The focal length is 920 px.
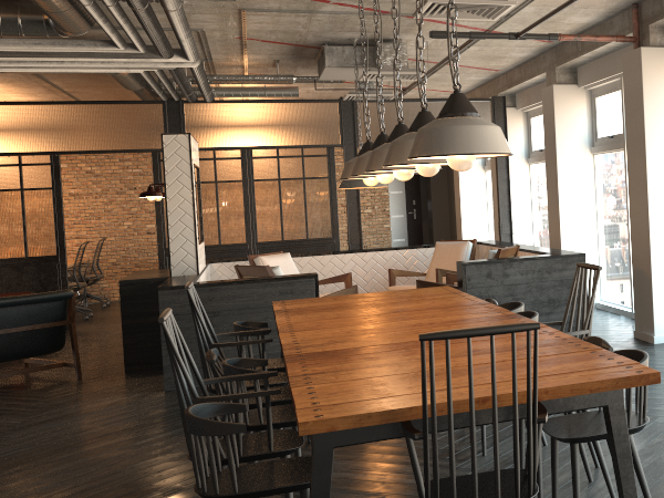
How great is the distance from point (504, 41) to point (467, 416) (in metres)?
7.60

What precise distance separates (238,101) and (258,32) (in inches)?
104

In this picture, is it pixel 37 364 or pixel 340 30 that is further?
pixel 37 364

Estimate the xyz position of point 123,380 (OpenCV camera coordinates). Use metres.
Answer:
(-1.64, 1.10, 8.98)

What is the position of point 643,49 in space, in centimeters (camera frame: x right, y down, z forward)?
(262, -177, 775)

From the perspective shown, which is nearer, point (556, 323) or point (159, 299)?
point (556, 323)

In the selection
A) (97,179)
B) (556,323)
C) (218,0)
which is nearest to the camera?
(556,323)

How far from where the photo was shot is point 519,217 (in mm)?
13413

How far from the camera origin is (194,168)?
9.51 m

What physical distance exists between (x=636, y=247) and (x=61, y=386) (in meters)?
4.97

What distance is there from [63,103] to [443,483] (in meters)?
9.83

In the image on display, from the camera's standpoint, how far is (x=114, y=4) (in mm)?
6568

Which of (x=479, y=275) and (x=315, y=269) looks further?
(x=315, y=269)

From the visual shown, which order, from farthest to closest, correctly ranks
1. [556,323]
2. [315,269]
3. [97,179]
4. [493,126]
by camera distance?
[97,179]
[315,269]
[556,323]
[493,126]

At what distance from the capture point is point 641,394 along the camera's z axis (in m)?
3.53

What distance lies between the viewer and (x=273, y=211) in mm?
13441

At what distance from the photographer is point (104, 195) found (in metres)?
17.0

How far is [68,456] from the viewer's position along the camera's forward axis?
6.36 meters

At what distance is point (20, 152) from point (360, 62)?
4087 mm

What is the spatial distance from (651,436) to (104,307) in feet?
39.8

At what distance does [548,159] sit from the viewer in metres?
10.9

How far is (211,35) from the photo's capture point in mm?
9887

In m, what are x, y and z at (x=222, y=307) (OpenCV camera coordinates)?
(-0.80, 0.46, 8.20)
